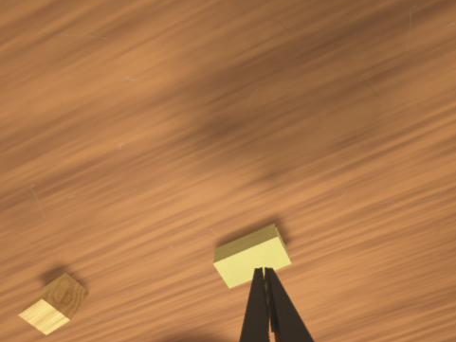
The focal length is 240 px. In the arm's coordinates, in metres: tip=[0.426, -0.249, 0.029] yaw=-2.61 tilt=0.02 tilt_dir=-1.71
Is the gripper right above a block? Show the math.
Block: pixel (250, 256)
Where the gripper would land: (255, 222)
Offset right in the picture ≈ -0.005 m
Offset up in the picture ≈ -0.016 m
Picture right, in the arm's axes = (cos(yaw), sin(yaw)) = (cos(-2.61), sin(-2.61)) = (-0.862, -0.507)
Picture up, in the arm's axes = (-sin(yaw), cos(yaw)) = (0.507, -0.862)
Move = offset right × picture right + offset up × picture up = -0.005 × (-0.862, -0.507) + (-0.016) × (0.507, -0.862) = (-0.004, 0.016) m
Goal = tip + move = (0.426, -0.249) + (-0.004, 0.016) = (0.422, -0.233) m
Distance to move = √((-0.004)² + 0.016²) = 0.016 m
Lined up (within 0.02 m)? 0.016 < 0.02, so yes
